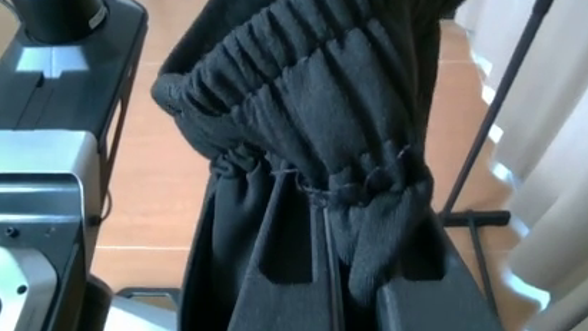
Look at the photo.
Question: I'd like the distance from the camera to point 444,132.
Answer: 1652 mm.

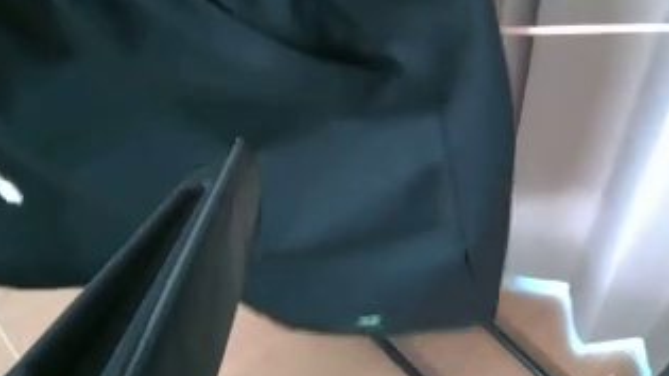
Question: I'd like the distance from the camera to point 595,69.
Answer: 775 mm.

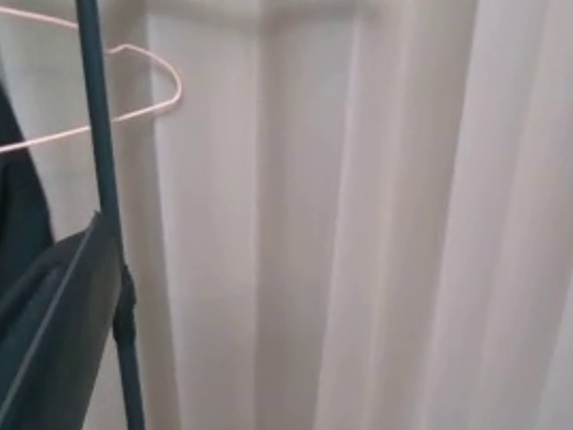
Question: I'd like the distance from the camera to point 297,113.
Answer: 860 mm.

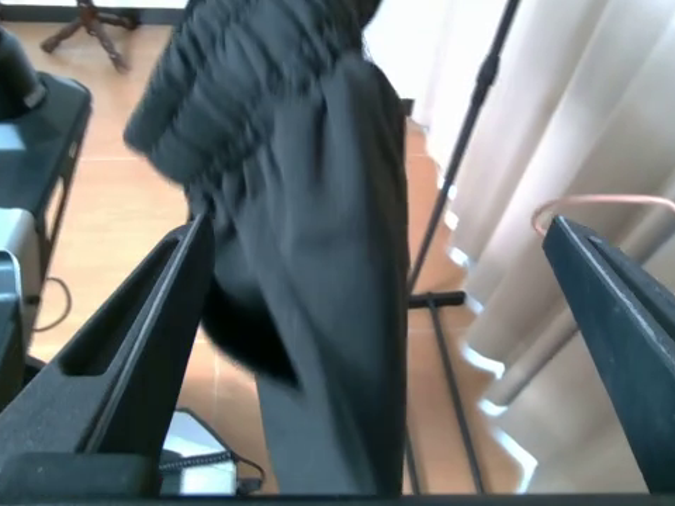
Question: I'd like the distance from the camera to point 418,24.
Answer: 1772 mm.

